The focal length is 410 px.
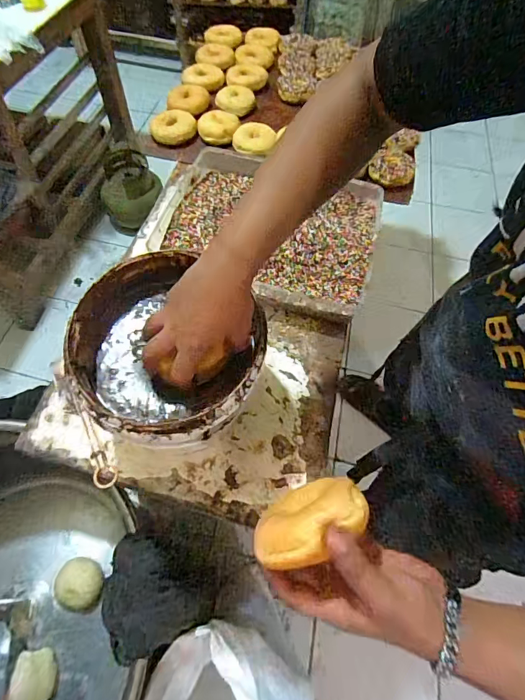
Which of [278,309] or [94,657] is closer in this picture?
[278,309]

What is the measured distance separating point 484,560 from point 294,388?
28.3 centimetres

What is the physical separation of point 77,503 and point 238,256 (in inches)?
30.90

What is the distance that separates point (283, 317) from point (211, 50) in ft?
2.636

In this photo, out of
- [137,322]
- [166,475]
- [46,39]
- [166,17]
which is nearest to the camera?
[137,322]

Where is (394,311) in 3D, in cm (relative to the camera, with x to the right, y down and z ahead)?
(51.8, -19.3, 166.6)

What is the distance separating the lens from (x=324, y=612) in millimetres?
401

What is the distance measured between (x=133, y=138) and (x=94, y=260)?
72.0 cm

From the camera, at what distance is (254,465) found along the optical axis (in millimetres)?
580

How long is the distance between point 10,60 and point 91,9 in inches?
19.91

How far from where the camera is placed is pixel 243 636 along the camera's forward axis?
790 mm

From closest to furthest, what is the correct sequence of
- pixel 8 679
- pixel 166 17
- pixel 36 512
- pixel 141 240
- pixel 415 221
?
pixel 141 240, pixel 8 679, pixel 36 512, pixel 415 221, pixel 166 17

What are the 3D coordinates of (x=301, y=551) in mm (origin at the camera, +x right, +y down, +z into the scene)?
(28, 144, 368)

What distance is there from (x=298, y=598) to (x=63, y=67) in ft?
6.104

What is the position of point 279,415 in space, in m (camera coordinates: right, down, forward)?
(0.021, 0.074, 0.609)

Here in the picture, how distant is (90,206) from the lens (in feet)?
5.337

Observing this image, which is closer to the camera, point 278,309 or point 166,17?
point 278,309

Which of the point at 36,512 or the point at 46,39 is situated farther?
the point at 46,39

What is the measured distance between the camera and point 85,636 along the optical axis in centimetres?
87.7

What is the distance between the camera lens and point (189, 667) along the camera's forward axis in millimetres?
746

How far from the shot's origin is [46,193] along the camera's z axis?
1486 millimetres

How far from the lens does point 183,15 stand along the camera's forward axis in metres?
1.960

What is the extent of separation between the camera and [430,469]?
58.1cm
